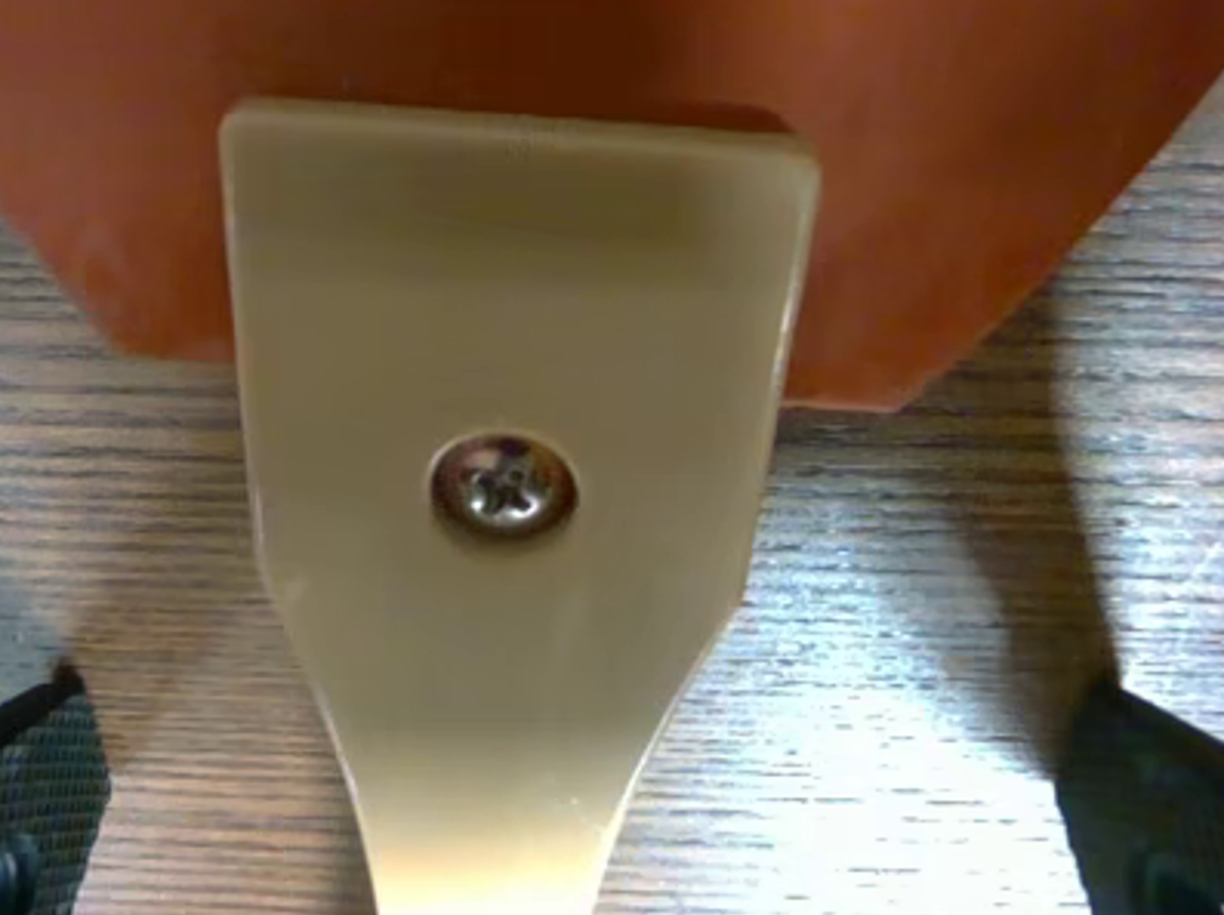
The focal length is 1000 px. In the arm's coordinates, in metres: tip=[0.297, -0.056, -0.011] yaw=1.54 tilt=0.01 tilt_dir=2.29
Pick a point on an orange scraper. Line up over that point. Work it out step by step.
Orange scraper: at (658, 69)
Going straight down, the gripper lands at: (568, 736)
Offset right in the image ≈ 0.005 m
Offset up in the image ≈ 0.063 m
Image right, in the arm's axes = (cos(yaw), sin(yaw)) = (cos(1.54), sin(1.54)) = (0.031, 1.000)
Image up, in the arm's axes = (-sin(yaw), cos(yaw)) = (-1.000, 0.031)
Move = offset right × image right + offset up × image up = 0.005 × (0.031, 1.000) + 0.063 × (-1.000, 0.031) = (-0.063, 0.007) m
Target = tip + move = (0.297, -0.056) + (-0.063, 0.007) = (0.234, -0.049) m
Length of the move = √((-0.063)² + 0.007²) = 0.063 m
Lined up to begin with (within 0.02 m)? 0.063 ≥ 0.02, so no
